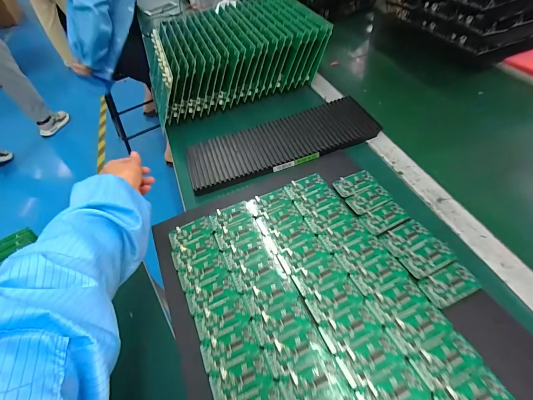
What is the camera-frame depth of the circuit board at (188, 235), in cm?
53.3
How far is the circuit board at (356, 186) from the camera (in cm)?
55.8
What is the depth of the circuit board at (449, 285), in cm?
41.4
